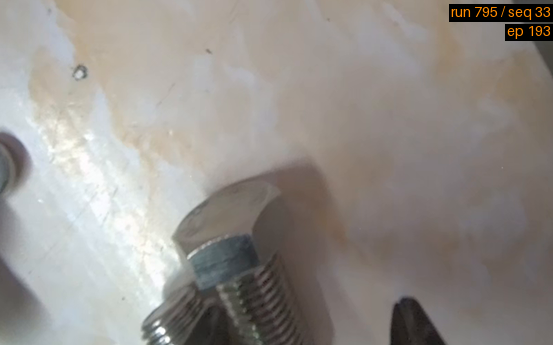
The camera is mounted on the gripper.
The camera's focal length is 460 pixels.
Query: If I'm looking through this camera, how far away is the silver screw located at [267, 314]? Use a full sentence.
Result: The camera depth at the silver screw located at [267, 314] is 112 mm.
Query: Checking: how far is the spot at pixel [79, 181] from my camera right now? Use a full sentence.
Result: The distance from the camera to the spot at pixel [79, 181] is 125 mm.
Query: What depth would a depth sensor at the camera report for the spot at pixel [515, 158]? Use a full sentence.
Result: The depth of the spot at pixel [515, 158] is 114 mm.
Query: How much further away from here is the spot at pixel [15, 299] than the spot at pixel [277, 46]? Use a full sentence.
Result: Taking the spot at pixel [277, 46] as the reference, the spot at pixel [15, 299] is farther away by 23 mm.
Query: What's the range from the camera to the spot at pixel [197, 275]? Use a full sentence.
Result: The photo places the spot at pixel [197, 275] at a depth of 105 mm.
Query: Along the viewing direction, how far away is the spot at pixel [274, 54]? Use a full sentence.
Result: The distance from the camera to the spot at pixel [274, 54] is 112 mm.
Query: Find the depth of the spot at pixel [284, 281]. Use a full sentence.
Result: The depth of the spot at pixel [284, 281] is 116 mm.
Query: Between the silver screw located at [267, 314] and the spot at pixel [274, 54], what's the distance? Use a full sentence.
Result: Taking depth into account, the silver screw located at [267, 314] and the spot at pixel [274, 54] are 56 mm apart.
